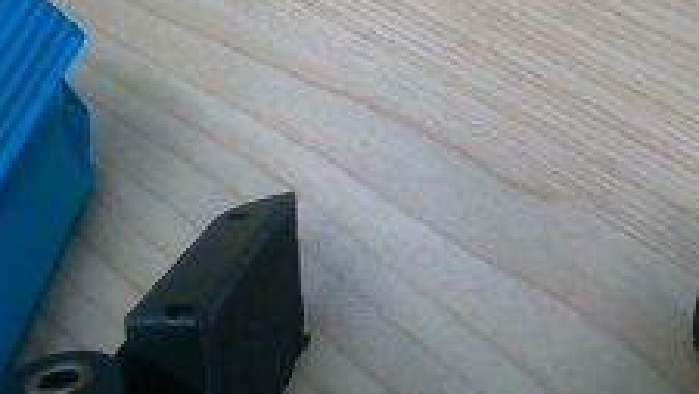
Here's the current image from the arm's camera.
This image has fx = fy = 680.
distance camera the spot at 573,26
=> 13.5 cm.
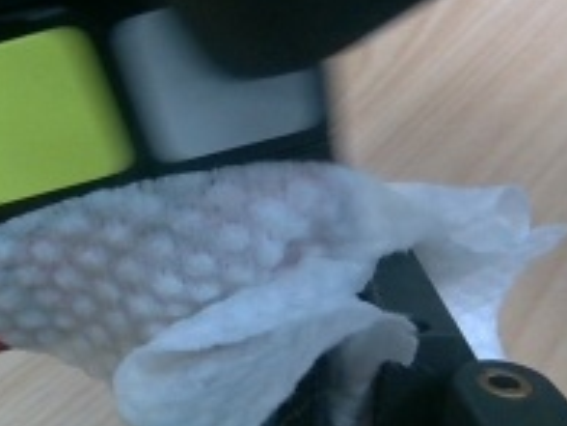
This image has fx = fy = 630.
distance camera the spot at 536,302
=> 17.1 cm.
